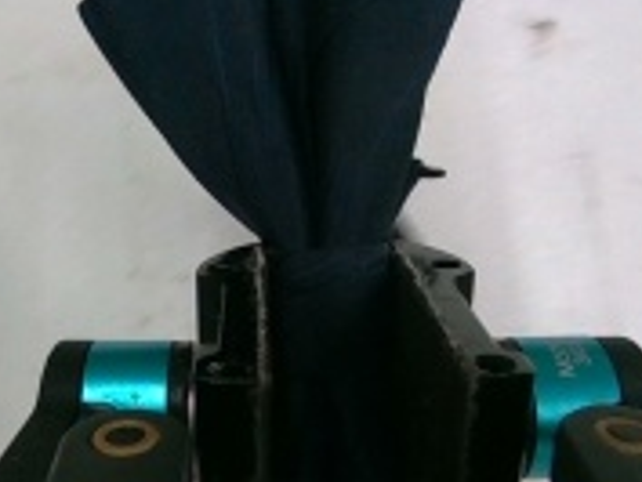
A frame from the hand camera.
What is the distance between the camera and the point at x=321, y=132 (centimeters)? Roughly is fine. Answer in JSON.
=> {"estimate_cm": 11}
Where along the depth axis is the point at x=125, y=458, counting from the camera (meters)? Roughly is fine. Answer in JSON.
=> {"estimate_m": 0.06}
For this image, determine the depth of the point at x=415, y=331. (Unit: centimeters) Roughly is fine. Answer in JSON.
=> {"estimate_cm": 9}
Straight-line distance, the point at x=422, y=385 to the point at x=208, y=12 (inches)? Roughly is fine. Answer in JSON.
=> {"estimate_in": 2}
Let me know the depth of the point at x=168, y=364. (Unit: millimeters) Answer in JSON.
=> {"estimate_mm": 85}
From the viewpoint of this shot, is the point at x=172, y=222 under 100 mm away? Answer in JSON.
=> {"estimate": false}
